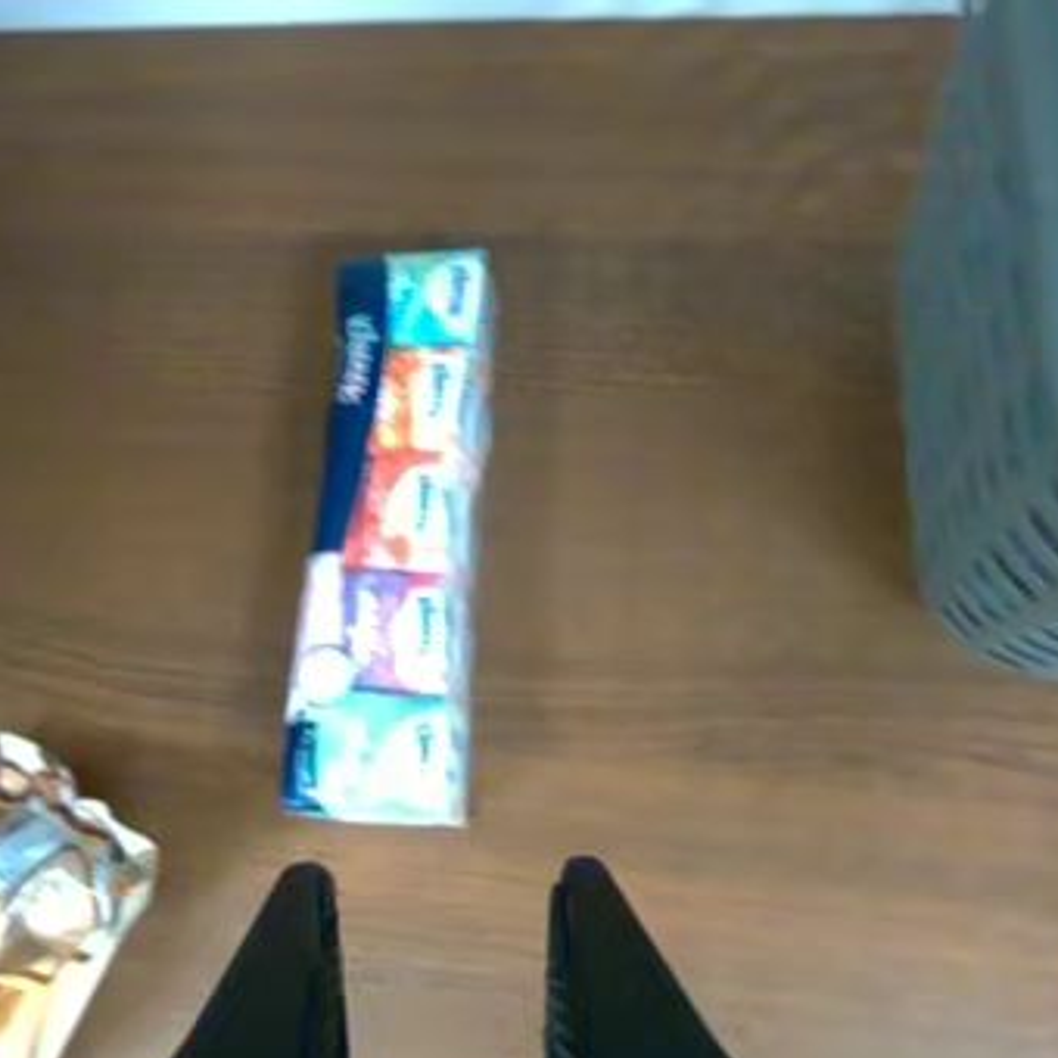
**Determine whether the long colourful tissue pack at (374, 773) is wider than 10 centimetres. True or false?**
False.

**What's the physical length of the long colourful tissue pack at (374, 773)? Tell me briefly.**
Estimated 26 centimetres.

